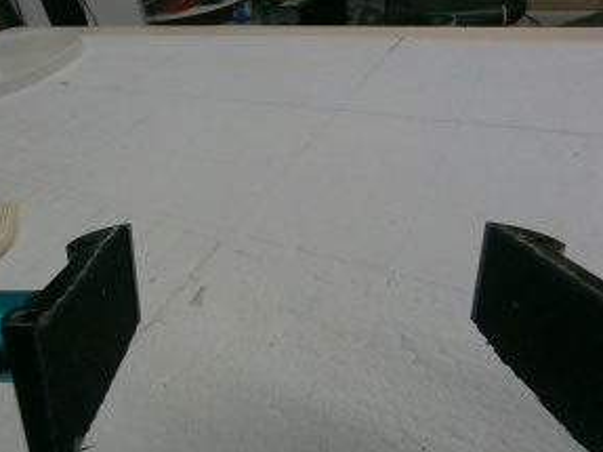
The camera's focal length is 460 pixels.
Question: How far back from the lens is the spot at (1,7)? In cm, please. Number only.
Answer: 116.7

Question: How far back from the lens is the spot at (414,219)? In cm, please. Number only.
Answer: 20.5

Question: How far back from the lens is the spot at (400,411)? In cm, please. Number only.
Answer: 13.8

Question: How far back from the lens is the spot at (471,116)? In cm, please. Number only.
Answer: 26.9

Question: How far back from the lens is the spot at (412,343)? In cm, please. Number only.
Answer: 15.6

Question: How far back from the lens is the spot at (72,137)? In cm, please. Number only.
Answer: 31.3

